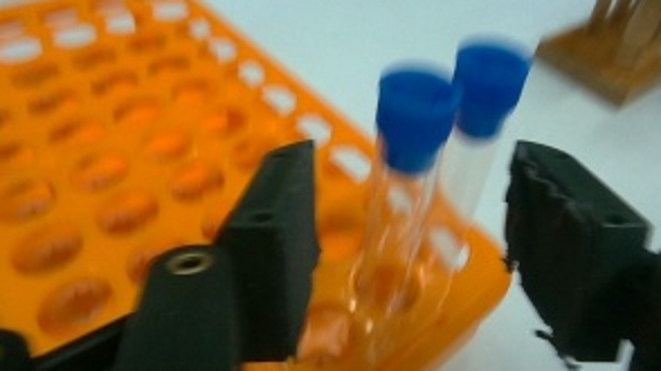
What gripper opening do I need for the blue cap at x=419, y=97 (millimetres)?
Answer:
Looks like 15 mm.
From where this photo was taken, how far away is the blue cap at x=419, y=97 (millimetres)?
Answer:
Somewhere near 94 mm.
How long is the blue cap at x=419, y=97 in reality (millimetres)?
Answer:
Probably 21 mm.
